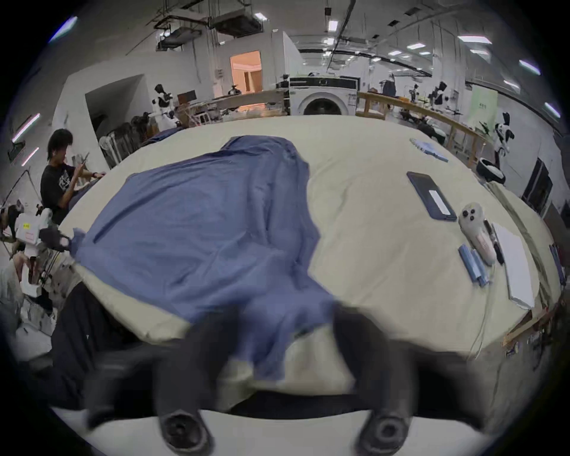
> closer to camera: the spot at pixel [213, 103] or the spot at pixel [142, 246]?
the spot at pixel [142, 246]
> closer to camera: the spot at pixel [381, 168] or the spot at pixel [182, 244]?
the spot at pixel [182, 244]
> closer to camera: the spot at pixel [326, 362] or the spot at pixel [393, 294]?
the spot at pixel [326, 362]
> Is the spot at pixel [342, 258] at less than 50 centimeters from the camera? Yes or no?
yes
